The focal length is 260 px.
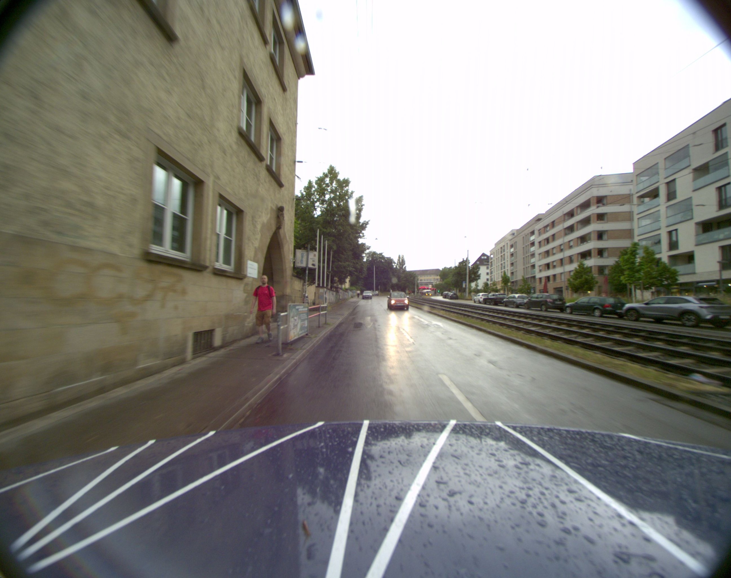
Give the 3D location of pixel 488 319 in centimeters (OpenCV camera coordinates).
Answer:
(718, 164, 1510)

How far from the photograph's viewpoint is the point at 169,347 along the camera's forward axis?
178 inches

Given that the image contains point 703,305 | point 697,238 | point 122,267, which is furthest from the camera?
point 697,238

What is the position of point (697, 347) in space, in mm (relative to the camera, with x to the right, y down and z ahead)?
(10396, 1735, 8066)

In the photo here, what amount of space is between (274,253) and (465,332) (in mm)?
8118

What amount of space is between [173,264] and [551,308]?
2631cm

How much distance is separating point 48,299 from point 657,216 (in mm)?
52189

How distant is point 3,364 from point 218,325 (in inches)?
137

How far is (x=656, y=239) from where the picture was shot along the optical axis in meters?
33.2

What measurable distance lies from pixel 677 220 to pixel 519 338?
1455 inches

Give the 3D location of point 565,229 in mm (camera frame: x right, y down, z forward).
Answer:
(39101, -12314, 50555)

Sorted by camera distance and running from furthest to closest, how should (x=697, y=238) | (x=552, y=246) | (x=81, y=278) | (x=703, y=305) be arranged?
(x=552, y=246)
(x=697, y=238)
(x=703, y=305)
(x=81, y=278)

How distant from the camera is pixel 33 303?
2663 mm

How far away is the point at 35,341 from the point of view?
8.82ft

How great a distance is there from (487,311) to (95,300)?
21500 mm

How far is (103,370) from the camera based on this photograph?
11.1ft

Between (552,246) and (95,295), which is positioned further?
(552,246)

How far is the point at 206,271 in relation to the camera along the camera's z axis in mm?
5493

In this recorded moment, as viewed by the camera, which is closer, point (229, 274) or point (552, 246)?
point (229, 274)

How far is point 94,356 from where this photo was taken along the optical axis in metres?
3.27

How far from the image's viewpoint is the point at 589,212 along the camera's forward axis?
43454 mm

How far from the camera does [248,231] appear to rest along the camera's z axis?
7.38 metres

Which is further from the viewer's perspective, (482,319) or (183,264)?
(482,319)
